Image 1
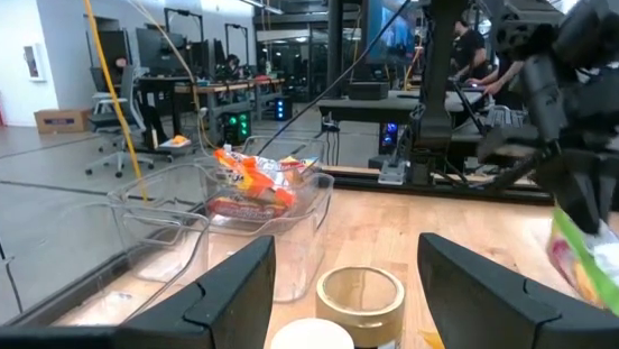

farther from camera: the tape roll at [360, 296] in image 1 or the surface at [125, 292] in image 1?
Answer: the surface at [125, 292] in image 1
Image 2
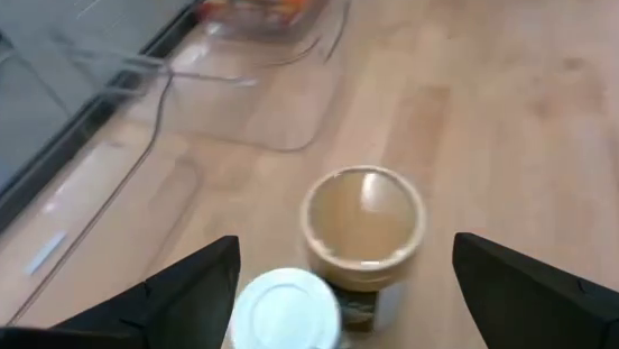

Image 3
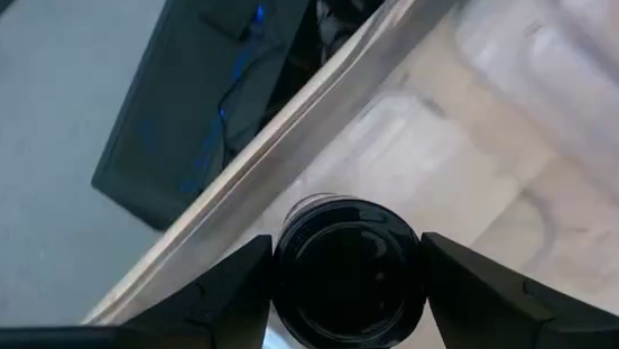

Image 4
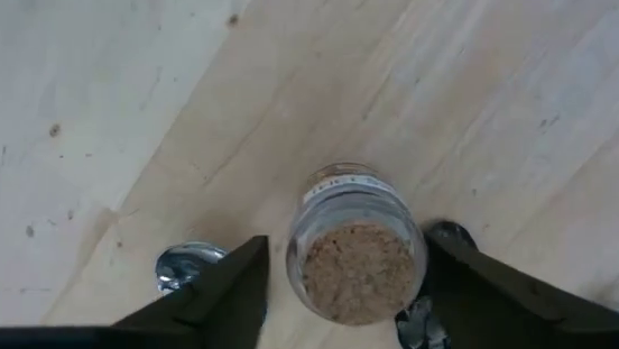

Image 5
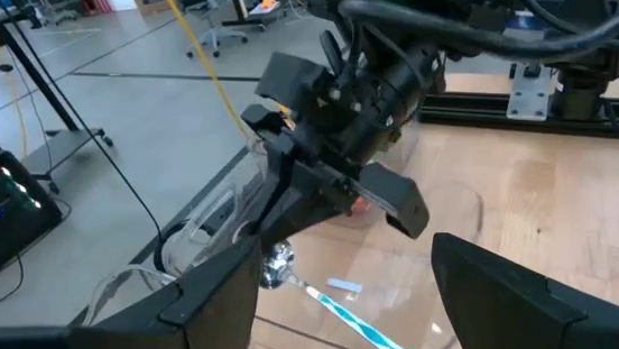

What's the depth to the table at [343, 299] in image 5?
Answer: 14.7 in
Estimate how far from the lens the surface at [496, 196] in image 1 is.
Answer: 27.6 in
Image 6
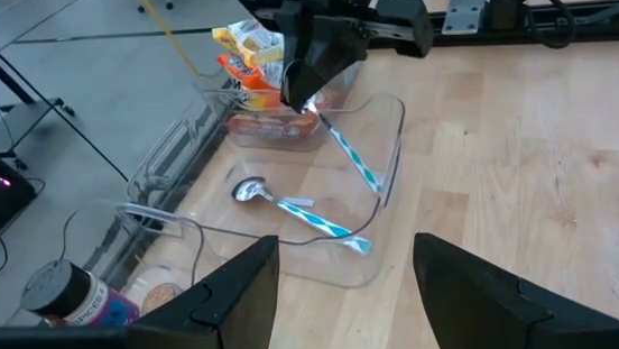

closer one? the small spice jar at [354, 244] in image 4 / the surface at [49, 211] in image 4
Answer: the small spice jar at [354, 244] in image 4
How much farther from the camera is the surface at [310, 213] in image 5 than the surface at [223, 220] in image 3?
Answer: 2.2 in
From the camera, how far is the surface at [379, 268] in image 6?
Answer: 13.7 in
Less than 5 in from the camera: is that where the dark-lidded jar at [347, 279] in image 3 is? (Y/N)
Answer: Y
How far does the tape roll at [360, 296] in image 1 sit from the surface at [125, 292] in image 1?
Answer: 12.2 in
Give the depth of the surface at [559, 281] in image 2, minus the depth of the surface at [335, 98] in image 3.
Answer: -5.7 in
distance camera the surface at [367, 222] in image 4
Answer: 3.7 in
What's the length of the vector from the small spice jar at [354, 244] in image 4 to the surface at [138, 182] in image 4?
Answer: 4.0 in
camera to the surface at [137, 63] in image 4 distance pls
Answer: 5.5 in
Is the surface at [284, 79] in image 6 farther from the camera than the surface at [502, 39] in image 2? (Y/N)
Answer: N
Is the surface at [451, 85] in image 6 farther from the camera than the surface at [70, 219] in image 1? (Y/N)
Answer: N
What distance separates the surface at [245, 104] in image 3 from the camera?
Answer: 23.3 in
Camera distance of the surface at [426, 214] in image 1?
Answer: 25.0 in
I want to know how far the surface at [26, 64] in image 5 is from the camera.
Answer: 87.2 in
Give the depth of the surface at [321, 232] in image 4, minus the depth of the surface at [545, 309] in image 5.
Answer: 1.3 in
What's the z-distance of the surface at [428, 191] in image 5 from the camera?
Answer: 18.4 in
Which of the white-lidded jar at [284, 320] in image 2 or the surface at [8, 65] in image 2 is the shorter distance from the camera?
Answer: the white-lidded jar at [284, 320] in image 2
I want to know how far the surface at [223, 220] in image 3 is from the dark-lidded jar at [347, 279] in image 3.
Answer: 5.2 in
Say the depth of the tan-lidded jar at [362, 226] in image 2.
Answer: 6.9 in
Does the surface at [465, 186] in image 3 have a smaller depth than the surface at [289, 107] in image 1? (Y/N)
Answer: Y
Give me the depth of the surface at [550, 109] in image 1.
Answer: 14.3 in
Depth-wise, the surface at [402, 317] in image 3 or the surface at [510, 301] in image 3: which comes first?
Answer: the surface at [510, 301] in image 3
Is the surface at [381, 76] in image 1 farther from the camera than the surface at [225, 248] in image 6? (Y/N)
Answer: Y
